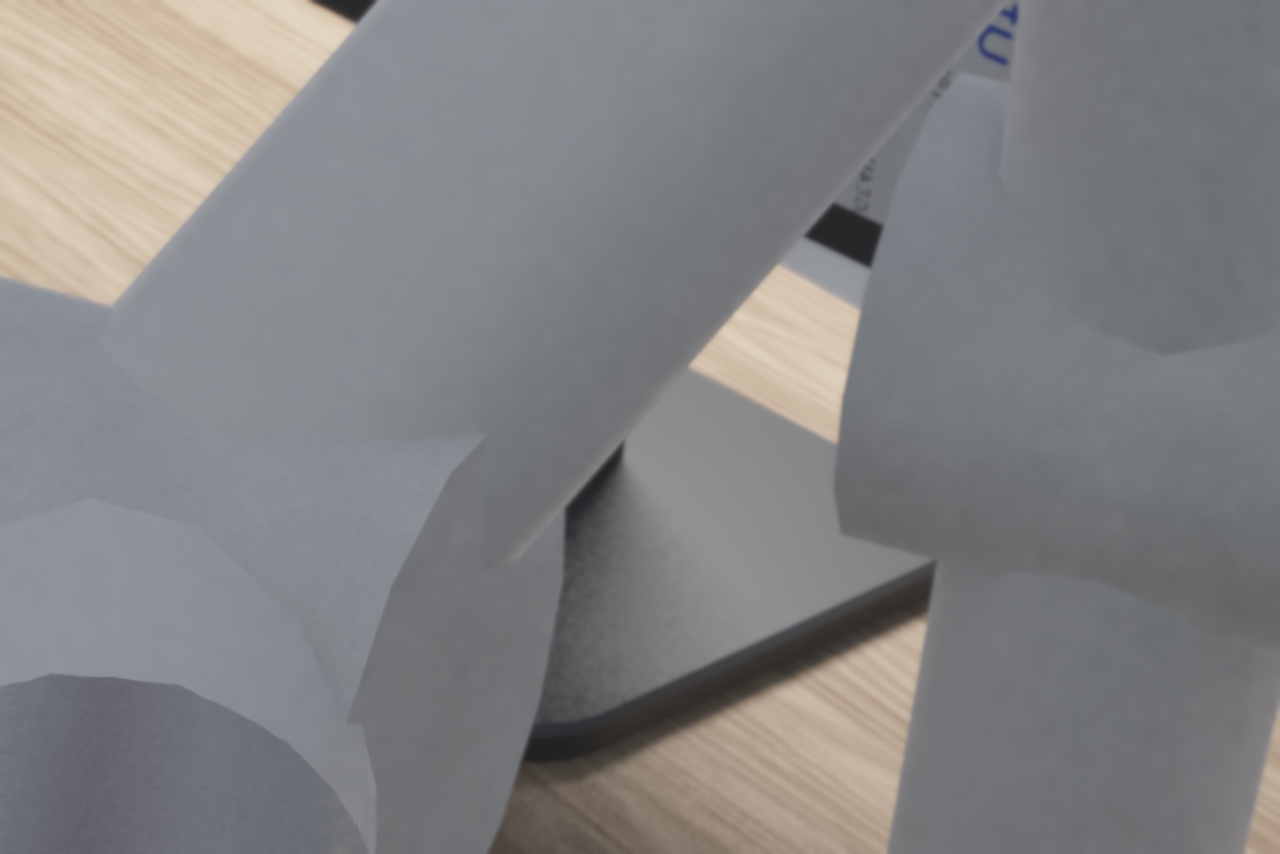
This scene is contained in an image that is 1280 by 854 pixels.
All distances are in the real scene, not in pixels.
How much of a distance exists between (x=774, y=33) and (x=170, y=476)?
9.0cm

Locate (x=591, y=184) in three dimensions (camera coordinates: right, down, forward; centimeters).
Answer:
(-0.6, -2.9, 40.4)

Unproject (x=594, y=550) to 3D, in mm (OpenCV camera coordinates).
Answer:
(-11, 29, 797)

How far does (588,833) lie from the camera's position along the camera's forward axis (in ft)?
2.325

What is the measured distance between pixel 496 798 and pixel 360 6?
391 millimetres

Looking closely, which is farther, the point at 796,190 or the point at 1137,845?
the point at 1137,845

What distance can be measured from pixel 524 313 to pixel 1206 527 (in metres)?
0.147

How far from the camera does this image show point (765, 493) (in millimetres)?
832

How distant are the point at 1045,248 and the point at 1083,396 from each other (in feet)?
0.076

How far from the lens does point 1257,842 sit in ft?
2.410

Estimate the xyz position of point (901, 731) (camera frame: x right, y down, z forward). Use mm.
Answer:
(59, 69, 759)

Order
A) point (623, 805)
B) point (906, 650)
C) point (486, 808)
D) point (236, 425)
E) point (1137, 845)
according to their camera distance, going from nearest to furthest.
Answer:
point (236, 425), point (486, 808), point (1137, 845), point (623, 805), point (906, 650)

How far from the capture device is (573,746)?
0.729m

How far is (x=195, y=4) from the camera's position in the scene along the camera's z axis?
43.96 inches

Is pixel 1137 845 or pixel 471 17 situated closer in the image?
pixel 471 17

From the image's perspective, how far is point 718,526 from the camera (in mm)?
814

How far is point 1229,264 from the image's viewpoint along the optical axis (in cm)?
49.3

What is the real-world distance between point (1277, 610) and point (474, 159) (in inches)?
6.80

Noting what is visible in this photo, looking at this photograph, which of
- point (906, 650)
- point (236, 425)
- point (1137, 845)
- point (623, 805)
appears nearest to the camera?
point (236, 425)

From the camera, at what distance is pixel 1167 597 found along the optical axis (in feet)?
1.719

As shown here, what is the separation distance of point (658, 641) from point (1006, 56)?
166mm

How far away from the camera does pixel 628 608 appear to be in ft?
2.541
